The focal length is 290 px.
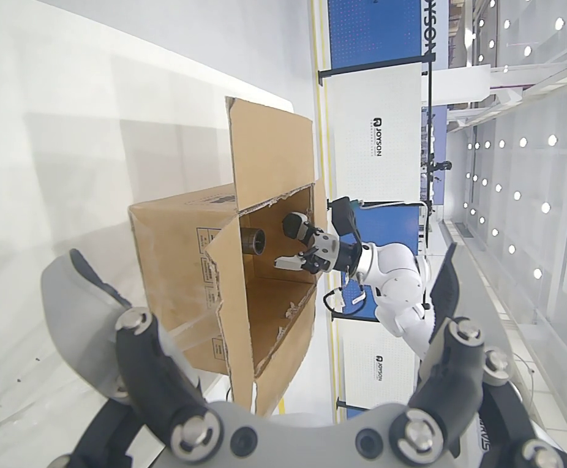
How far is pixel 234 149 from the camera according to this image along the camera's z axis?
0.31 meters

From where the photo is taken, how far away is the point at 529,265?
17.874 feet

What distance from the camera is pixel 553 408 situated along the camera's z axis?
4.30 metres

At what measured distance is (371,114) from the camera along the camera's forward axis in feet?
9.94

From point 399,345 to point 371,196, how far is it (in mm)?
1938

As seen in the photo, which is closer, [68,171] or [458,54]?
[68,171]

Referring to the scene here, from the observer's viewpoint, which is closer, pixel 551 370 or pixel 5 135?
pixel 5 135

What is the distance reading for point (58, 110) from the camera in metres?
0.30

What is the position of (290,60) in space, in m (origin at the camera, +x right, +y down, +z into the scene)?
(0.058, -1.471, 2.462)

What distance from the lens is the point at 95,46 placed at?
0.34 m

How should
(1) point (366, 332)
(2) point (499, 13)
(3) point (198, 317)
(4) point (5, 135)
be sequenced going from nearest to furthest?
(4) point (5, 135) < (3) point (198, 317) < (1) point (366, 332) < (2) point (499, 13)

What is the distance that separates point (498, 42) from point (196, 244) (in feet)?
25.45

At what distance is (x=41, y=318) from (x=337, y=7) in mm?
3658

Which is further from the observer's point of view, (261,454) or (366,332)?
(366,332)

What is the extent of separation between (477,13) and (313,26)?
16.409 ft

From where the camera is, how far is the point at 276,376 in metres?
0.46

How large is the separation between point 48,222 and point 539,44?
686.2cm

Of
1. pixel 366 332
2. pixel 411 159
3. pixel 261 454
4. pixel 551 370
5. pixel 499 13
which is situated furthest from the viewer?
pixel 499 13

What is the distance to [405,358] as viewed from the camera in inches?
141.11

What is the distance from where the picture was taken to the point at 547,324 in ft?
15.91

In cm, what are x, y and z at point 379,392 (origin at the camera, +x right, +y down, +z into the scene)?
(129.9, 215.8, 383.9)

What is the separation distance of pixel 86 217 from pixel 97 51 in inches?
7.47

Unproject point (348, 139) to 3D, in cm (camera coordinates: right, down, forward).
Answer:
(72.2, -104.3, 320.6)
